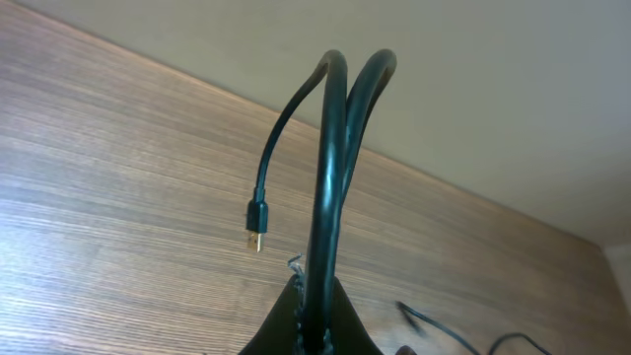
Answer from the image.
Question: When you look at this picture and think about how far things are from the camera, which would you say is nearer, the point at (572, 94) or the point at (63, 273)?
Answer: The point at (63, 273).

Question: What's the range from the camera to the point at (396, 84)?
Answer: About 48.1 centimetres from the camera.

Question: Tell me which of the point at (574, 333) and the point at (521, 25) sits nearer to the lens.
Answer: The point at (521, 25) is in front.

